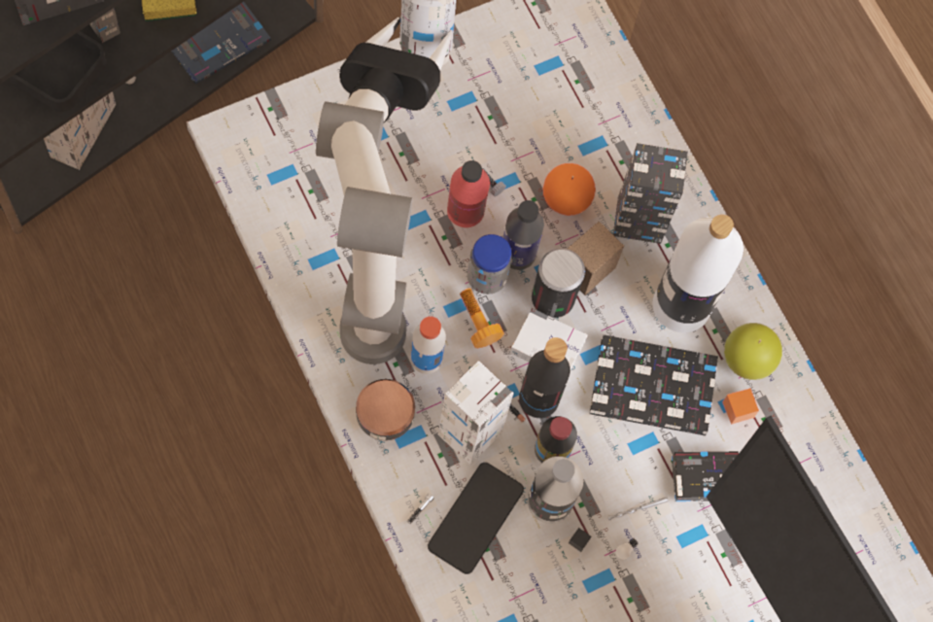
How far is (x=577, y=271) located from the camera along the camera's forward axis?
2564mm

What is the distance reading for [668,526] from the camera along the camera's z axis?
101.18 inches

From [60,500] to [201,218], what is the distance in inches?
24.81

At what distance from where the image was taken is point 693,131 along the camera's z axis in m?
3.163

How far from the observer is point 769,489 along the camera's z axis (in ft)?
7.260

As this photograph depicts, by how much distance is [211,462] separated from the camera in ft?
11.288

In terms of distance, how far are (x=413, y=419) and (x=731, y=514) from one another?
484mm

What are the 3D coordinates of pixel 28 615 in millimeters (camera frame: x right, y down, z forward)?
(-809, 563, 3320)

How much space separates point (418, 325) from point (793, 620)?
657 millimetres

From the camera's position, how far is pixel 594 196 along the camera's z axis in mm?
2694

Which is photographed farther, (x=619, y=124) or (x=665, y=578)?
(x=619, y=124)

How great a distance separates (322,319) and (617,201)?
1.591 feet

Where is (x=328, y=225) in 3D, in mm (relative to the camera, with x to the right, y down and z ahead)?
(-208, -128, 2696)

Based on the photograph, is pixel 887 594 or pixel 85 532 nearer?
pixel 887 594

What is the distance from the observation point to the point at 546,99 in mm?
2791

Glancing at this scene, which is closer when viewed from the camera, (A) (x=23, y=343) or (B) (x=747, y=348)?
(B) (x=747, y=348)

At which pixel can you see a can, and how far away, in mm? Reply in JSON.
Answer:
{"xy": [558, 282], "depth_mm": 2557}

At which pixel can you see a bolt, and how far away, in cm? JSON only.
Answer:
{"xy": [480, 322], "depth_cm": 262.3}

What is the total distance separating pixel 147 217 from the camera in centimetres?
360.5
